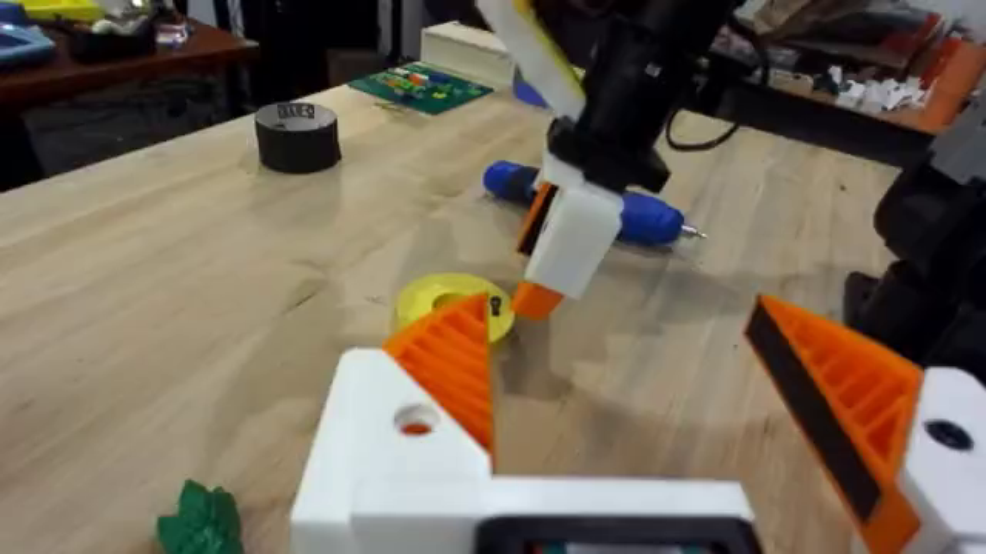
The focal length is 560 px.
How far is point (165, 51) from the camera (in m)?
1.203
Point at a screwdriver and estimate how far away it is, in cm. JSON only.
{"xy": [655, 225], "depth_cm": 53.4}
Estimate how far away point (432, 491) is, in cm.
10.5
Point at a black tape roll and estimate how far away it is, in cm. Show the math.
Position in the image: (296, 123)
Endpoints: (258, 141), (336, 134)
Apparent size = sqrt((336 - 258)^2 + (141 - 134)^2) = 78 px
Physical size ≈ 8.0 cm
Depth = focal length * physical size / apparent size = 560 * 8.0 / 78 = 57.4 cm
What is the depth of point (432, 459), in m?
0.125
